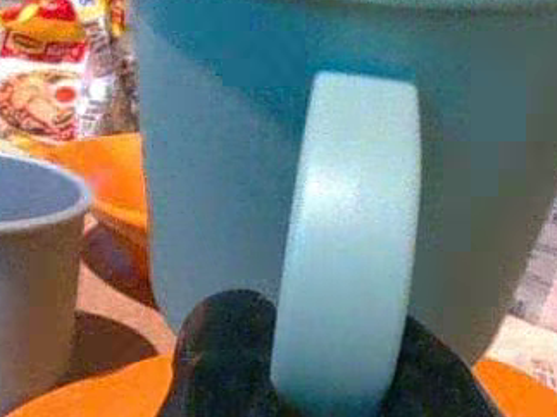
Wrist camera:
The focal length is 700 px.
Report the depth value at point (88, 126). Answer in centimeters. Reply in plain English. Approximately 52.9 cm.
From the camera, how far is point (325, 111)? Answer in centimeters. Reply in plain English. 8.2 cm, roughly.
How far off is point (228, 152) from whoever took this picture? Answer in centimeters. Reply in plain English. It's 10.9 cm away.
